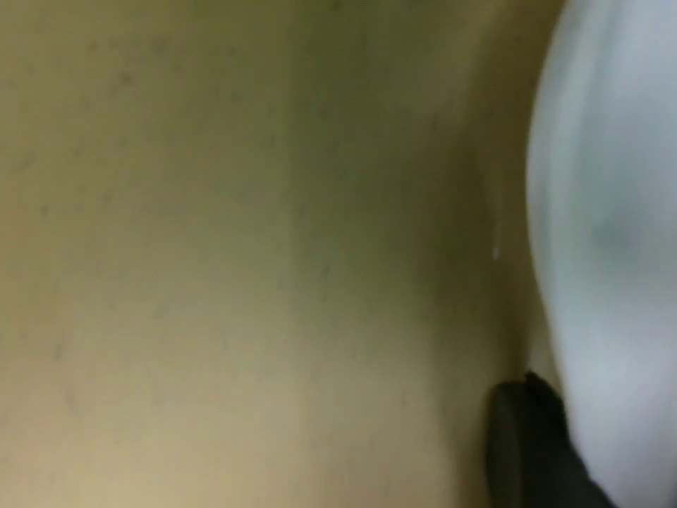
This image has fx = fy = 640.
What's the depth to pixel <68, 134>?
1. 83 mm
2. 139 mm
1. 83 mm
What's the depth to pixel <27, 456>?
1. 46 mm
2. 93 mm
2. 93 mm
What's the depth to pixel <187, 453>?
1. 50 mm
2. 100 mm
2. 100 mm
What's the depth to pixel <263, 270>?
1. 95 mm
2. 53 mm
1. 95 mm
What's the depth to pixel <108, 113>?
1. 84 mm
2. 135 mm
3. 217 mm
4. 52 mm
1. 84 mm
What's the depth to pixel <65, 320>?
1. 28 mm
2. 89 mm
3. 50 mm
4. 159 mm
2. 89 mm
